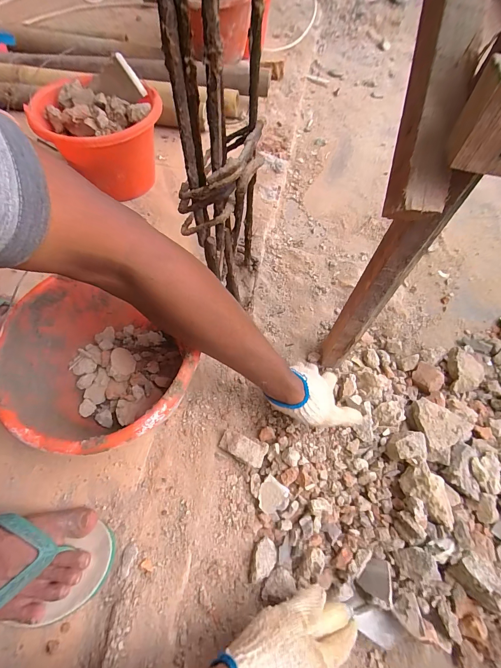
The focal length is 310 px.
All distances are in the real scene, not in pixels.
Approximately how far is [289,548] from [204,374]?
10.85 inches

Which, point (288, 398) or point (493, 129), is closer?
point (493, 129)

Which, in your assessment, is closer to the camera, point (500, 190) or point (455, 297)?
point (455, 297)

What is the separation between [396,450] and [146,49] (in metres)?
1.139

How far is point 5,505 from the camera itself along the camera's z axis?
0.416m

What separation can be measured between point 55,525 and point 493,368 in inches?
30.22

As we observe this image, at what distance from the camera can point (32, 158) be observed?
169mm

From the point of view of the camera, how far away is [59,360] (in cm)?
44.0

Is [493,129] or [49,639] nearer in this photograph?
[493,129]

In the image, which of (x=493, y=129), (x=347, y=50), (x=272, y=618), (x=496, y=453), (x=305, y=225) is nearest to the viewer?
(x=493, y=129)

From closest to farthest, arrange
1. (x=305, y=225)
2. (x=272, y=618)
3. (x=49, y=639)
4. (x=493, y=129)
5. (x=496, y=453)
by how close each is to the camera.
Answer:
(x=493, y=129), (x=272, y=618), (x=49, y=639), (x=496, y=453), (x=305, y=225)

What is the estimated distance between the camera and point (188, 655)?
14.11 inches

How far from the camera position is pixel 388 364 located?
0.585m

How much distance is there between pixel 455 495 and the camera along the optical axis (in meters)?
0.467

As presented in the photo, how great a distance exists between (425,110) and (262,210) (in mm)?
461

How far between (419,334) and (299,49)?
1078 millimetres

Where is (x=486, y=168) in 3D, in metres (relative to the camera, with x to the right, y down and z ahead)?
(0.176, -0.123, 0.230)

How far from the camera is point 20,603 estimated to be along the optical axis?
0.353m

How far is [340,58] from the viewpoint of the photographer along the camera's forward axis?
112.1cm

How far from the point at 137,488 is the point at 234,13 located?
1.021 meters

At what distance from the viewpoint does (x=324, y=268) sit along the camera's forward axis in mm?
687

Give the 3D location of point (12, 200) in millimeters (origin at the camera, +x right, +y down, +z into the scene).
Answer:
(-123, -69, 159)

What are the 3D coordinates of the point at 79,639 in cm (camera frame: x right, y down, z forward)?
(-19.9, 35.7, 35.9)
